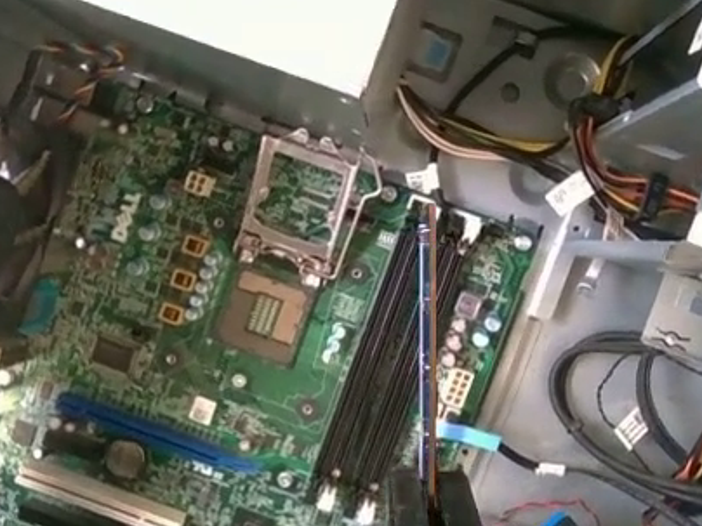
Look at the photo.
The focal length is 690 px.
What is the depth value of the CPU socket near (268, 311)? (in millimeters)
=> about 355 mm
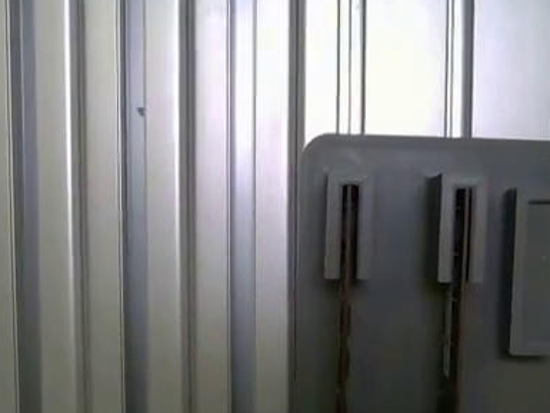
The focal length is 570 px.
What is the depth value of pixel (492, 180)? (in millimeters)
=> about 192 mm
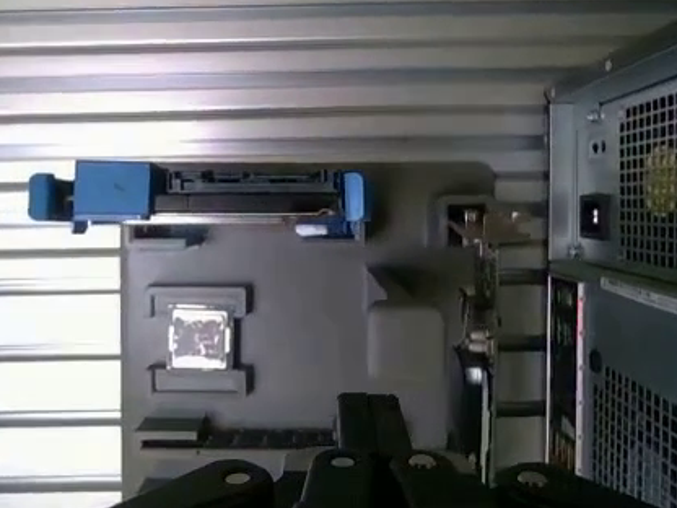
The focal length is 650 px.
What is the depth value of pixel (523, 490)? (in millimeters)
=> about 107 mm
